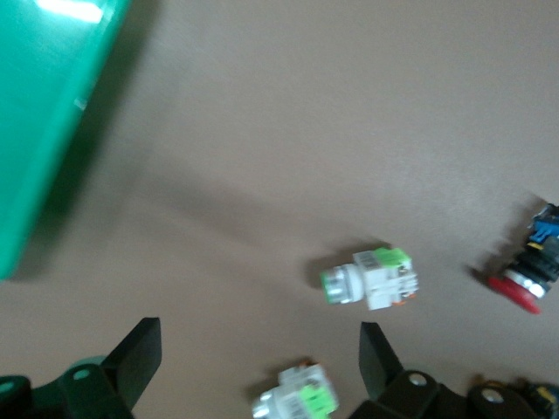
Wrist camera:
Relative to the camera, is pixel (26,346) nearer than pixel (37,107)?
No
Pixel (455,137) is how far from pixel (37,107) in centimetres?
Roughly 29.5 cm in a straight line.
Report the depth value at pixel (455,137). Measure in centimetres.
I'd say 24.3 cm.
